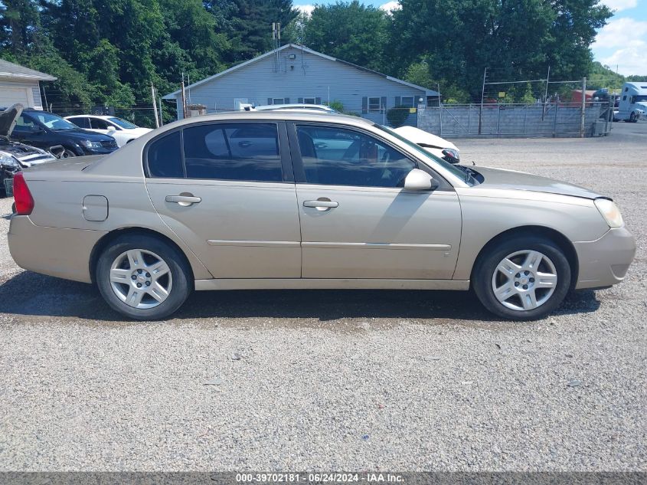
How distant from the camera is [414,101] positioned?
3969 cm

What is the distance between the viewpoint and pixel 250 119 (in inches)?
192

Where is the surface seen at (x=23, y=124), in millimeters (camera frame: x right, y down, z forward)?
(-7863, -3089, 15109)

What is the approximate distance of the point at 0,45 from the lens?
39.6m

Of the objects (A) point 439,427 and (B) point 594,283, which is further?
(B) point 594,283

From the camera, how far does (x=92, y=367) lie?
4.02 metres

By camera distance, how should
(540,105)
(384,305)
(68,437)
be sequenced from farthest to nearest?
(540,105), (384,305), (68,437)

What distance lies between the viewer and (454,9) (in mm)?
41875

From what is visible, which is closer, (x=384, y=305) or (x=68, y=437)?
(x=68, y=437)

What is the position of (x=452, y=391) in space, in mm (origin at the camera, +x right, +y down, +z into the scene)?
(819, 945, 3652)

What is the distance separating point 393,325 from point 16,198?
336cm

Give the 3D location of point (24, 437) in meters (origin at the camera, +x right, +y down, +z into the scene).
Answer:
(-1.67, 1.08, 3.21)

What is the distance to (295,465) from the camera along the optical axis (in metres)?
2.96

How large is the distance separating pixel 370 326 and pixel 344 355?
585mm

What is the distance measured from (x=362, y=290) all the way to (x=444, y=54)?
41.4 metres

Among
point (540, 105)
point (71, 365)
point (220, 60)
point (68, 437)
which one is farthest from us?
point (220, 60)

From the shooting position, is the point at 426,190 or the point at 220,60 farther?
the point at 220,60

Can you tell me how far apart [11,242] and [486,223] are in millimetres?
3983

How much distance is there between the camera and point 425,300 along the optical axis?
5277 mm

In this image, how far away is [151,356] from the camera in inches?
165

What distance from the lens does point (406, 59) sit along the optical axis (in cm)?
4812

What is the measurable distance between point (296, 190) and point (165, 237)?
115 centimetres

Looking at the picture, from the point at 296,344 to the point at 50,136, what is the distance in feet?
42.9
